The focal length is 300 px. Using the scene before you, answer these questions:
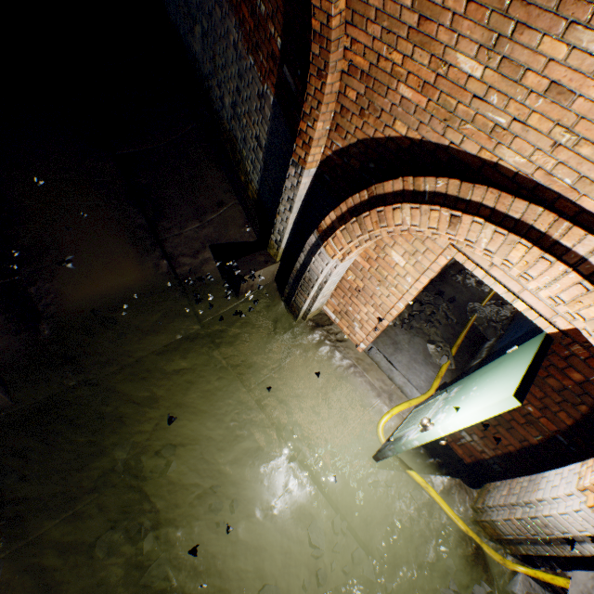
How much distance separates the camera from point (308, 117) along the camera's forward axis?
314 cm

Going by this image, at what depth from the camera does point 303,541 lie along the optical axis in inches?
131

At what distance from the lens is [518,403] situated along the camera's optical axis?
2080 mm

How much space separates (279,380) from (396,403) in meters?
1.69

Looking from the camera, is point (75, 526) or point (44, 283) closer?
point (75, 526)

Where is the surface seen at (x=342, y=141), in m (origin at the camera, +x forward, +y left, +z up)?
(3.18, -0.49, 1.67)

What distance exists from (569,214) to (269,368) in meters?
3.61

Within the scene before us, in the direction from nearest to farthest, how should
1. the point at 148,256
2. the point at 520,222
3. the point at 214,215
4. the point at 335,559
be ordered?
the point at 520,222 → the point at 335,559 → the point at 148,256 → the point at 214,215

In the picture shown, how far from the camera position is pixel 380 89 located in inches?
101

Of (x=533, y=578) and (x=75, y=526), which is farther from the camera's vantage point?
(x=533, y=578)

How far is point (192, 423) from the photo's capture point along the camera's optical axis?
3744 millimetres

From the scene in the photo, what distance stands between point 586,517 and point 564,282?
7.13ft

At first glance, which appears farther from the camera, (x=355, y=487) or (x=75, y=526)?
(x=355, y=487)

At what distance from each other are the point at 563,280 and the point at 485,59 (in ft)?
4.99

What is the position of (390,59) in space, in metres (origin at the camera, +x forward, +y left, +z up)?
(2.33, -0.73, 1.86)

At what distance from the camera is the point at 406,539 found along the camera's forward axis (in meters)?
3.38

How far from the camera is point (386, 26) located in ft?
7.14

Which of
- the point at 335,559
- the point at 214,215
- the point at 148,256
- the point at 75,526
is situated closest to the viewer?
the point at 75,526

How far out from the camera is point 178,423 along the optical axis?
3.70 metres

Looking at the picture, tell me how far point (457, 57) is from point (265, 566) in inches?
187

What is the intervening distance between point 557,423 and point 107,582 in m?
4.44

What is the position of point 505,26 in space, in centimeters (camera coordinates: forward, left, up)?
(161, -113, 147)

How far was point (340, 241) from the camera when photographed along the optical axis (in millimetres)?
3377
